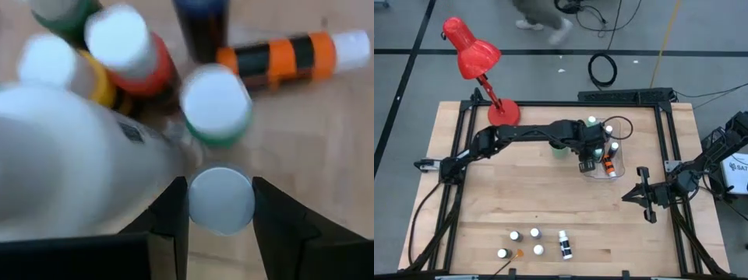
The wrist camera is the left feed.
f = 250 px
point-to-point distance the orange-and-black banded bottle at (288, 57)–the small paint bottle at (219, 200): 116 millimeters
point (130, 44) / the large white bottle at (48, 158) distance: 63 millimeters
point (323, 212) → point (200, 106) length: 144 millimeters
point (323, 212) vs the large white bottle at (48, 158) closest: the large white bottle at (48, 158)
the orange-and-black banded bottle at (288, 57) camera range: 160 millimeters
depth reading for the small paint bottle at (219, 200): 89 millimeters
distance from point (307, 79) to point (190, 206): 150 millimeters
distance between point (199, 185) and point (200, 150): 106 millimeters
